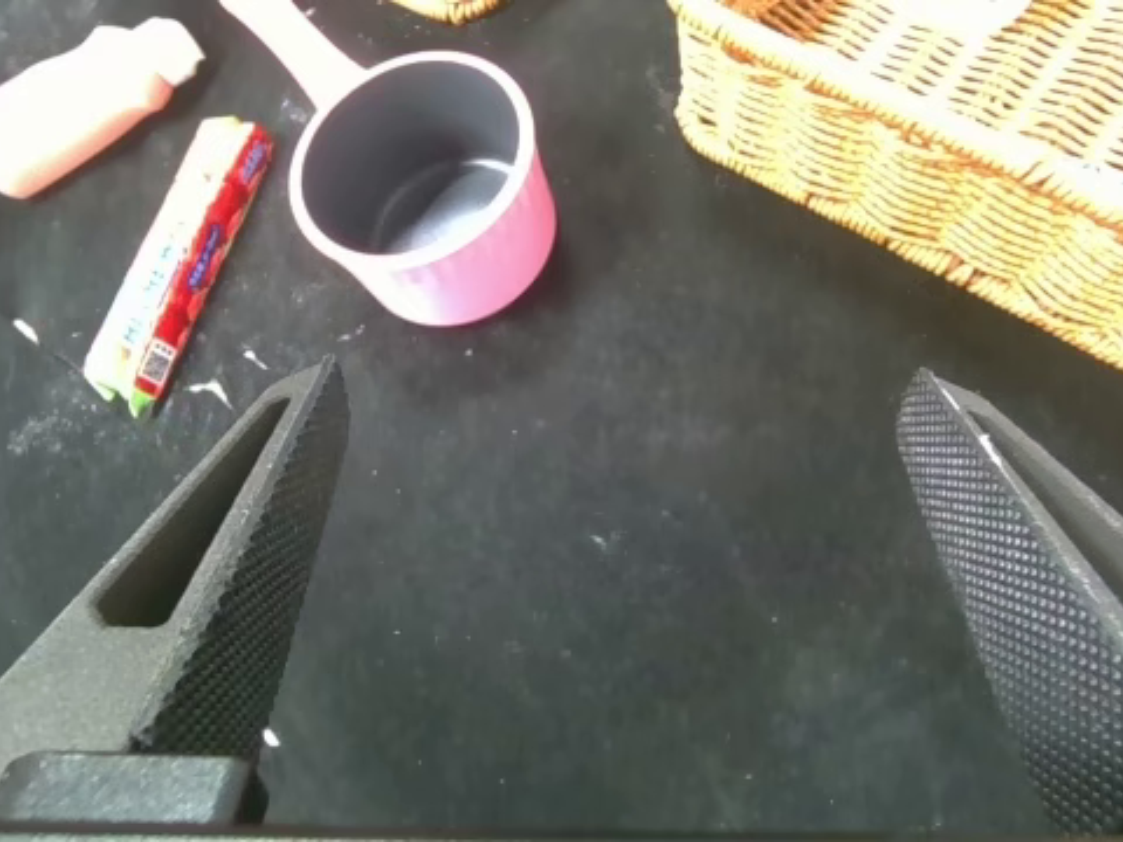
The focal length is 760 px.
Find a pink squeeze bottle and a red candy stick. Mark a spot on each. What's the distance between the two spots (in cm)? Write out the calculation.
Pink squeeze bottle: at (71, 106), depth ≈ 34.9 cm
Red candy stick: at (178, 258), depth ≈ 31.3 cm
Offset across the image ≈ 10.5 cm
Depth offset = 34.9 − 31.3 = 3.6 cm
Total distance = √(offset across the image² + depth offset²) = √(10.5² + 3.6²) = 11.1 cm
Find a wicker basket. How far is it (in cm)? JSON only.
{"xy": [990, 141], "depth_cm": 19.8}
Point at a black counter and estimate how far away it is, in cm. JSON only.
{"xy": [714, 611], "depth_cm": 24.2}
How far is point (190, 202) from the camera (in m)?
0.320
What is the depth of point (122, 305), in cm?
30.9
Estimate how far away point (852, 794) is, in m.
0.217
